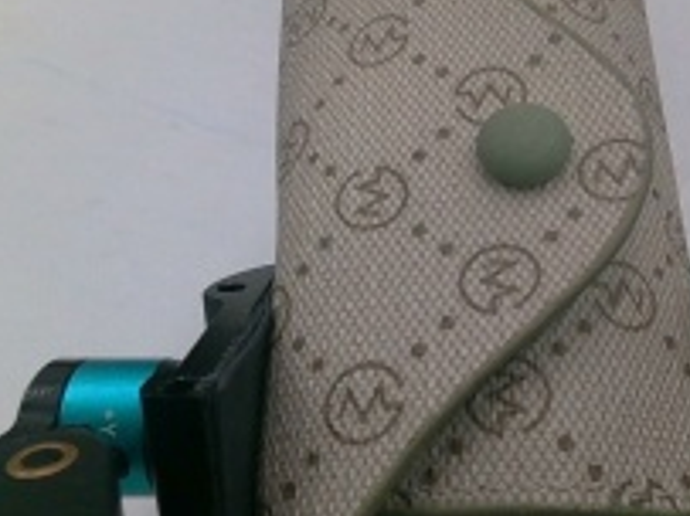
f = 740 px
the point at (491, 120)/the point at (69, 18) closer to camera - The point at (491, 120)
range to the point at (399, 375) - 7 centimeters
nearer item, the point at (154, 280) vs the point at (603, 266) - The point at (603, 266)
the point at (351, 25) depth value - 9 centimeters
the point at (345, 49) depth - 9 centimeters
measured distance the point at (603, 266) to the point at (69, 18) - 29 centimeters
